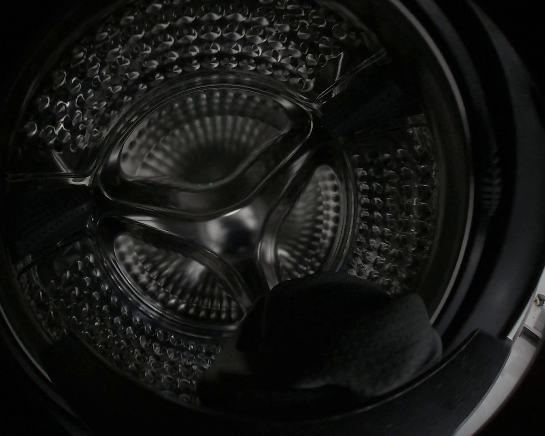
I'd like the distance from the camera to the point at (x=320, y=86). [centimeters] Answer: 20.3 cm
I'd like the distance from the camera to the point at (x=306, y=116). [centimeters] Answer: 23.1 cm
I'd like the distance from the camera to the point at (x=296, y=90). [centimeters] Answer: 21.3 cm
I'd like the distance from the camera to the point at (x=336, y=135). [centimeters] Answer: 23.4 cm
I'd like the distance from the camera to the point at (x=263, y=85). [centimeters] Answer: 20.4 cm
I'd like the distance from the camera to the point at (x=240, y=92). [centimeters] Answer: 20.1 cm
